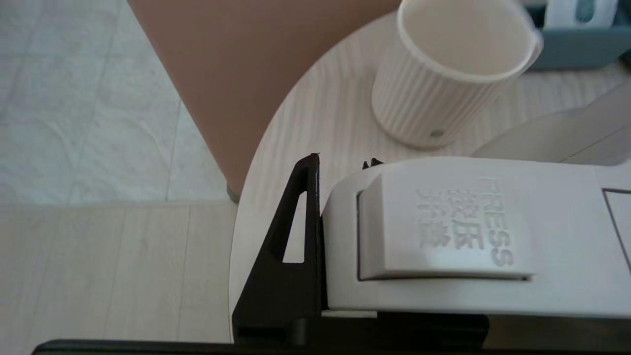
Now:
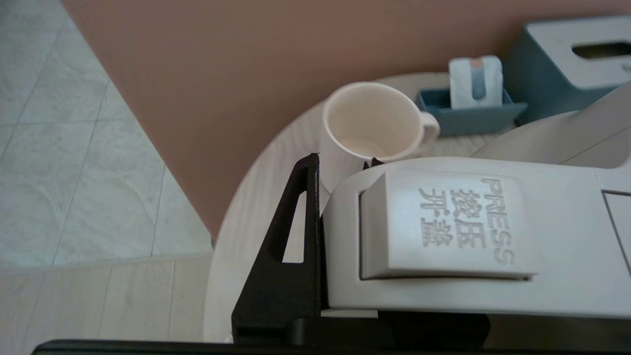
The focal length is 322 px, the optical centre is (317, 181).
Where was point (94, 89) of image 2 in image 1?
[104, 20]
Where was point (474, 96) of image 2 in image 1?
[577, 17]
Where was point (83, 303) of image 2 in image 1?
[99, 243]
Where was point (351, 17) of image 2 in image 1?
out of view
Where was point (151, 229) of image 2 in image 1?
[165, 173]
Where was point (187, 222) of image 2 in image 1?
[202, 168]
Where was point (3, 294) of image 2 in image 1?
[22, 228]
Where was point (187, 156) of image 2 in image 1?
[205, 89]
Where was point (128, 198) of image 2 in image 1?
[142, 140]
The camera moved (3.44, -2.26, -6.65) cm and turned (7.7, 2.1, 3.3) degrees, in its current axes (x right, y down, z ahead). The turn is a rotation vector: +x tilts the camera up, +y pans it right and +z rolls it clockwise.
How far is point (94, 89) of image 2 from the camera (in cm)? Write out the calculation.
Same point in image 1: (104, 20)
Lens distortion: small
Corrected for the turn = (104, 20) rotated by (-7.7, -2.1, -3.3) degrees = (91, 80)
Parallax in y = 80 − 89 = -9 px, too small to triangulate
Depth ≈ 144.8 cm
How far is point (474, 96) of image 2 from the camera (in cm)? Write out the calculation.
Same point in image 1: (577, 17)
Lens distortion: small
Corrected for the turn = (577, 17) rotated by (-7.7, -2.1, -3.3) degrees = (536, 59)
Parallax in x = 536 − 474 = 62 px
Pixels from centre = 536 − 317 = 219 px
Depth = (focal length × move right − pixels from centre × move ahead) ÷ parallax = (322 × 3.44 − 219 × (-6.65)) ÷ 62 = (1107.68 − (-1456.35)) ÷ 62 = 2564.03 ÷ 62 = 41.4 cm
